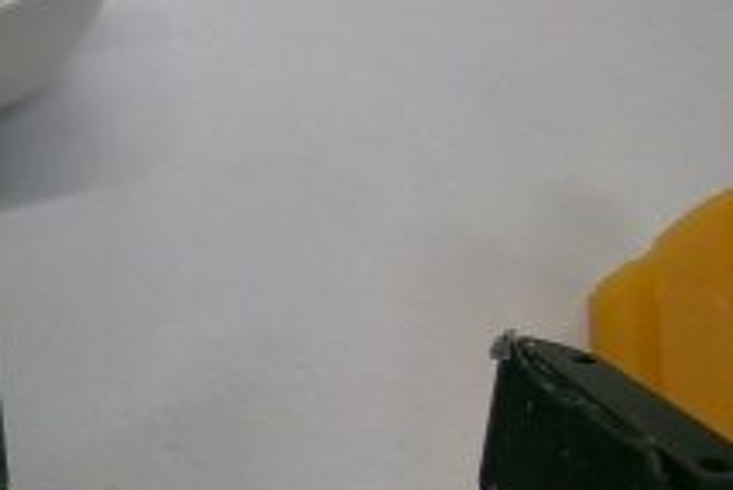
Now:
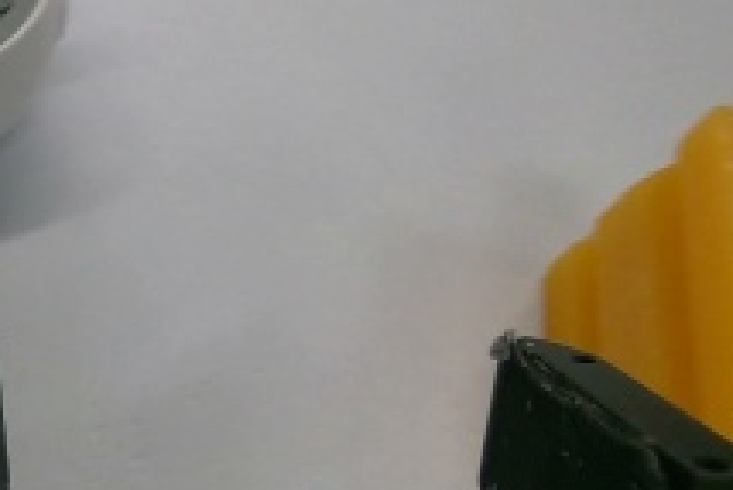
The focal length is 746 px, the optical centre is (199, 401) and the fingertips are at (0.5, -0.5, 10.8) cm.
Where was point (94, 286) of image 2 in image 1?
[122, 263]
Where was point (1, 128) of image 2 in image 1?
[30, 86]
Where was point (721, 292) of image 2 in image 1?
out of view
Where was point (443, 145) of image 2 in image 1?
[489, 155]
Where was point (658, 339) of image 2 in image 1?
out of view
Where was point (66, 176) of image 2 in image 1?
[96, 145]
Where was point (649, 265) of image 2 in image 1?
[727, 283]
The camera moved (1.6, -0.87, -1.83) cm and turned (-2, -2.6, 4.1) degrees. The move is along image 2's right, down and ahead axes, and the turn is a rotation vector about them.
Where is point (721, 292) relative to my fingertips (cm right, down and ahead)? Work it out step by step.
Match in image 1: out of view, so can't triangulate
Depth ≈ 15.3 cm
Right of the camera = (x - centre x) × depth / focal length = (721 - 199) × 15.3 / 746 = 10.7 cm
Down from the camera = (y - centre y) × depth / focal length = (292 - 401) × 15.3 / 746 = -2.2 cm
From the fingertips = (right, down, depth) - fingertips = (10.7, -2.2, 15.3) - (0.5, -0.5, 10.8) = (10.2, -1.7, 4.5) cm
Between the fingers? no
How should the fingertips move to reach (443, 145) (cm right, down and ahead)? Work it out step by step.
Match in image 1: (489, 155)
Lens distortion: small
With the camera's turn undone = (489, 155) rotated by (2, 2.6, -4.1) degrees = (513, 99)
Shift in x = 513 - 443 = 70 px
Pixels from centre = 513 - 199 = 314 px
Depth = (focal length × move right - pixels from centre × move ahead) / shift = (746 × 1.6 - 314 × (-1.83)) / 70 = (1193.6 - (-574.62)) / 70 = 1768.22 / 70 = 25.3 cm
Right of the camera = (x - centre x) × depth / focal length = (443 - 199) × 25.3 / 746 = 8.3 cm
Down from the camera = (y - centre y) × depth / focal length = (145 - 401) × 25.3 / 746 = -8.7 cm
From the fingertips = (right, down, depth) - fingertips = (8.3, -8.7, 25.3) - (0.5, -0.5, 10.8) = (7.8, -8.2, 14.5) cm
Between the fingers? no
